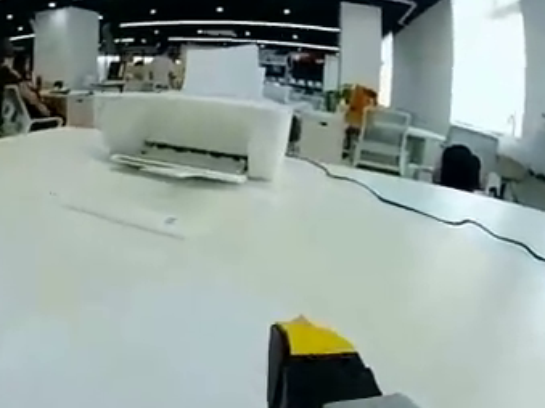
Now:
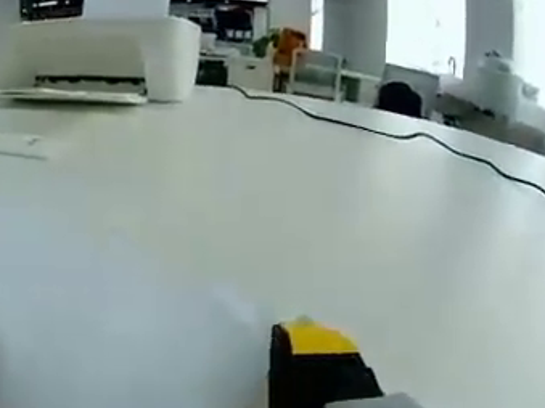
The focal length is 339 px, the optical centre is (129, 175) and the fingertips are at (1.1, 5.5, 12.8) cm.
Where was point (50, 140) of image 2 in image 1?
[179, 218]
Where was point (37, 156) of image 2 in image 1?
[175, 235]
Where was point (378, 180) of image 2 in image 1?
[434, 266]
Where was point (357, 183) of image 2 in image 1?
[412, 272]
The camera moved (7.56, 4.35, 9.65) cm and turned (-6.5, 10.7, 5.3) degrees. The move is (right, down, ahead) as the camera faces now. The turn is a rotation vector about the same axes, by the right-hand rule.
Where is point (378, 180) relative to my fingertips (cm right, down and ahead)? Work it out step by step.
Match in image 1: (434, 266)
Lens distortion: too large to triangulate
Depth ≈ 25.2 cm
Right of the camera ≈ 23.1 cm
Down from the camera ≈ 0.5 cm
From the fingertips = (right, down, depth) − fingertips = (23.1, 0.5, 25.2) − (1.1, 5.5, 12.8) = (22.0, -5.0, 12.4) cm
Between the fingers? no
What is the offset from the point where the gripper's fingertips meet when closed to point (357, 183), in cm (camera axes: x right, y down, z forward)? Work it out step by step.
Match in image 1: (412, 272)
Lens distortion: too large to triangulate
Depth ≈ 24.8 cm
Right of the camera ≈ 20.0 cm
Down from the camera ≈ 0.7 cm
From the fingertips = (right, down, depth) − fingertips = (20.0, 0.7, 24.8) − (1.1, 5.5, 12.8) = (18.9, -4.8, 12.0) cm
Between the fingers? no
